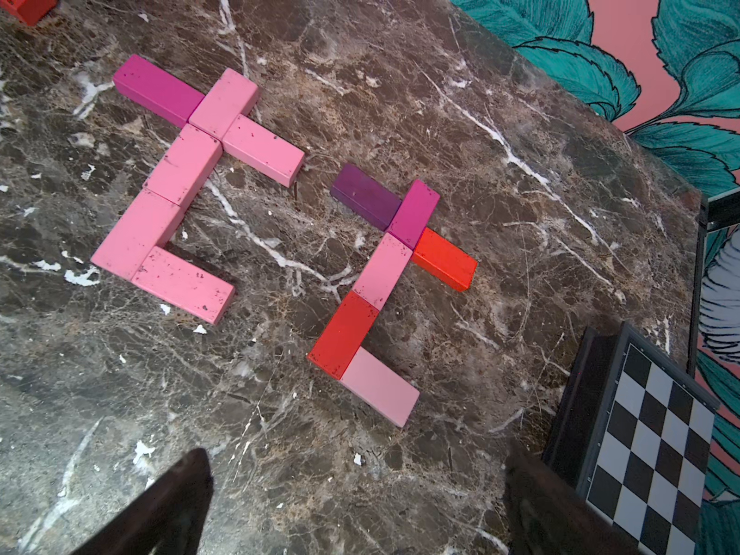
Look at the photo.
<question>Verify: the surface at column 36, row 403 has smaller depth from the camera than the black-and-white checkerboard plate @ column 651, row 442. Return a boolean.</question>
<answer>True</answer>
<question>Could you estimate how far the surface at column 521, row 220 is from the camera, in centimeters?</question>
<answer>34.8</answer>
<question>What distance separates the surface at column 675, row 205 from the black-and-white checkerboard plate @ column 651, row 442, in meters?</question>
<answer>0.317</answer>
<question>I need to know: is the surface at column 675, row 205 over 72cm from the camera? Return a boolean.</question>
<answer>False</answer>
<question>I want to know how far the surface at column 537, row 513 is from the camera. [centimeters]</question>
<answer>7.8</answer>
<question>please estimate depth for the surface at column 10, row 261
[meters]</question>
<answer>0.198</answer>
